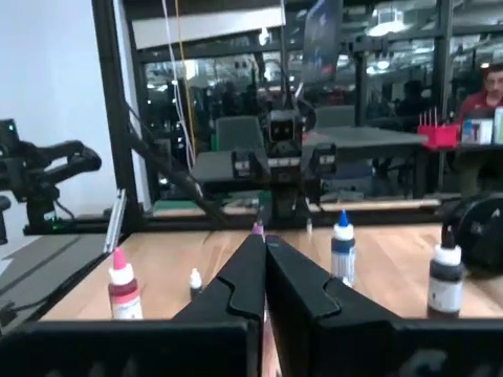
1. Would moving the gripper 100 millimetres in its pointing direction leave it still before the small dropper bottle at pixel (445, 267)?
Yes
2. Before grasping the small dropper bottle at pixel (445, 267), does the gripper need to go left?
No
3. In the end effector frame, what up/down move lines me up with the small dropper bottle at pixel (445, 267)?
Down: 169 millimetres
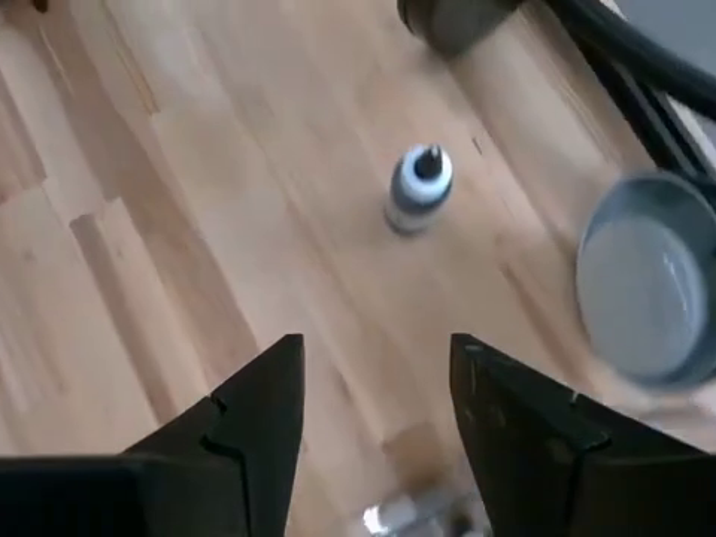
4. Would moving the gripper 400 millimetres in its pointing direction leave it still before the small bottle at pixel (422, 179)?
No
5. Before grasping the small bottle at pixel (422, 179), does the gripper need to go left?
No
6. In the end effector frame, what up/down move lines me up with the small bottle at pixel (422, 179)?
Up: 10 millimetres
